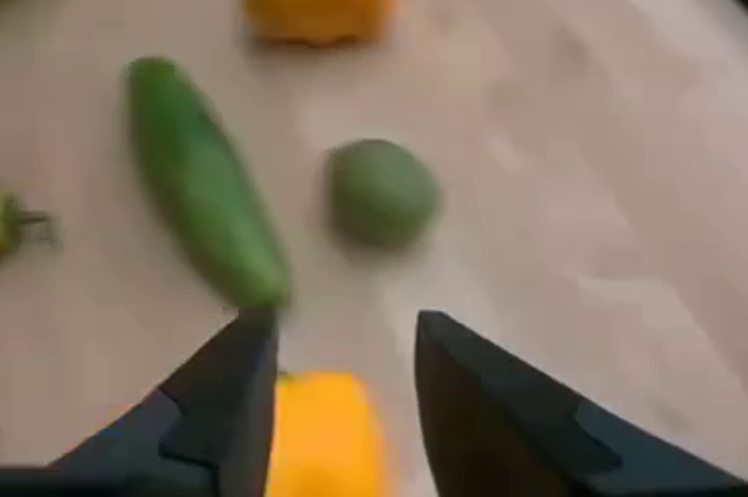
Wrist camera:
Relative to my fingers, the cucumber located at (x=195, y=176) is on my left.
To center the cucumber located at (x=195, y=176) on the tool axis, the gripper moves 2.3 inches left and 1.3 inches down.
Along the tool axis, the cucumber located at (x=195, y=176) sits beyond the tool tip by 8.0 inches.
